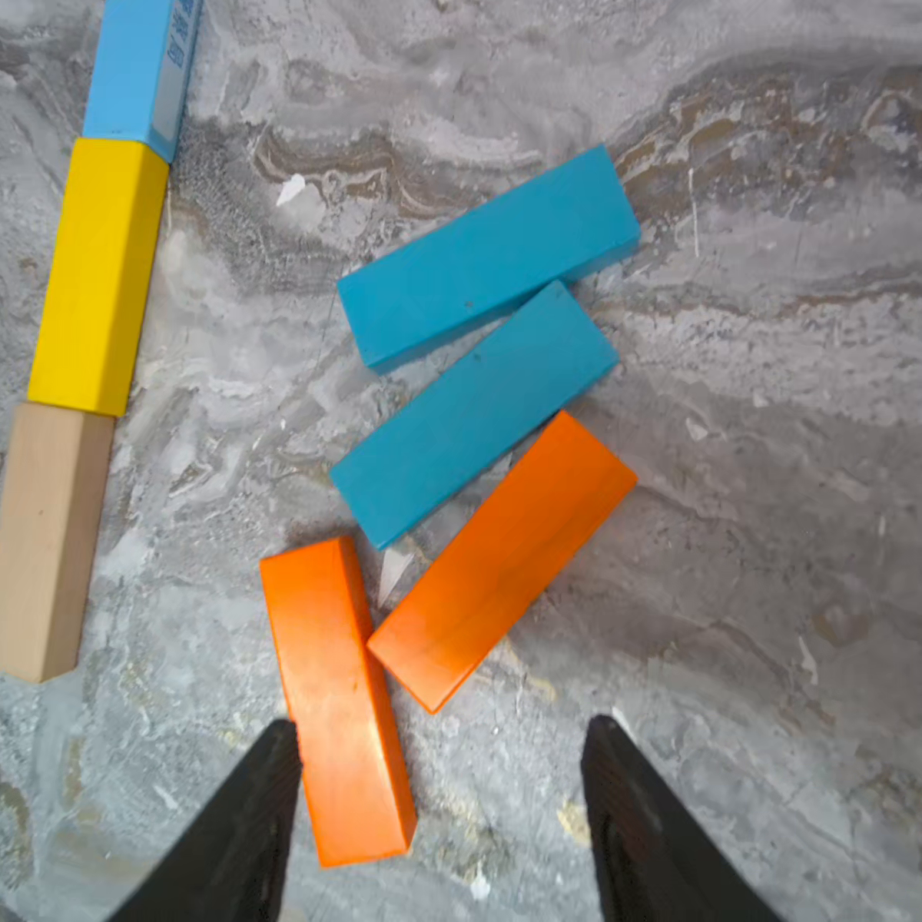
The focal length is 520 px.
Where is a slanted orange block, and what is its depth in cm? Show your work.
Position in the image: (502, 558)
Edges: (400, 683), (601, 443)
Span in pixels = sqrt((601 - 400)^2 + (683 - 443)^2) = 313 px
Physical span: about 9.0 cm
Depth = focal length * physical span / span in pixels = 520 * 9.0 / 313 = 15.0 cm
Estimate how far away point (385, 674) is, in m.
0.170
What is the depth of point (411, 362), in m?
0.174
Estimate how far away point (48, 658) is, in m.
0.179
